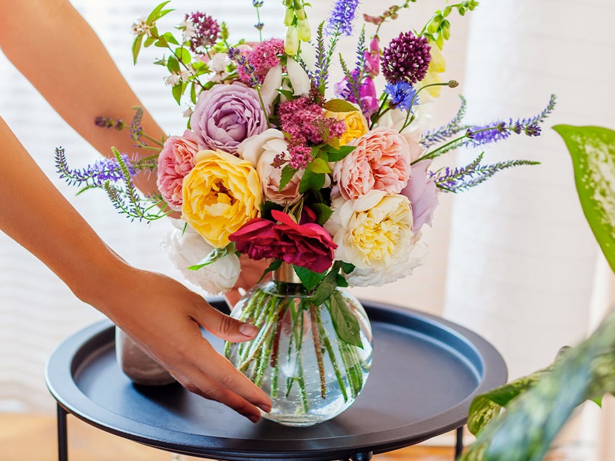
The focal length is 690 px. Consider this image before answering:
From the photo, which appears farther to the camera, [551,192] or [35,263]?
[35,263]

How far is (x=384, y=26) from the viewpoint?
1.71 m

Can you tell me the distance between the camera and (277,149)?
26.4 inches

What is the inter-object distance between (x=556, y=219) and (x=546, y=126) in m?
0.22

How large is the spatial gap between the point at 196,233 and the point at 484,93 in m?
1.00

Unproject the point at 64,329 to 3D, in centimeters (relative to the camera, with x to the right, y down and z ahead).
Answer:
(-70, 28, 197)

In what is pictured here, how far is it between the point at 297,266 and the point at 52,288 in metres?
1.40

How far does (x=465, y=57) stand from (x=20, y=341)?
4.87 ft

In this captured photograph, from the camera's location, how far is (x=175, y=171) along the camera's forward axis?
0.70m

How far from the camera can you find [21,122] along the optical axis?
1839mm

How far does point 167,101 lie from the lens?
186 cm

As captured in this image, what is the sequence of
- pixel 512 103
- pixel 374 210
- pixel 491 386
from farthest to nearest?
pixel 512 103 > pixel 491 386 > pixel 374 210

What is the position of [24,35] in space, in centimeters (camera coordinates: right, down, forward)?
(-43, -29, 103)

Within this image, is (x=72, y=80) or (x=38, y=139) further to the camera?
(x=38, y=139)

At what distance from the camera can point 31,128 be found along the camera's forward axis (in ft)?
6.04

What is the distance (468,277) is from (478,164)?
0.91 meters

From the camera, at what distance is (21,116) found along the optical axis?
1.84 metres

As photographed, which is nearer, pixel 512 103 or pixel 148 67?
pixel 512 103

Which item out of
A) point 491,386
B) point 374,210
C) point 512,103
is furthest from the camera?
point 512,103

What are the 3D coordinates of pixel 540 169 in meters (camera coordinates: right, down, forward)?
(0.53, -0.14, 1.55)

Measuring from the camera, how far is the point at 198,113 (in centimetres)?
70

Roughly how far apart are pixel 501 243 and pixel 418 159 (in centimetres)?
91

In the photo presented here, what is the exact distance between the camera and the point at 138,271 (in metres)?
0.75
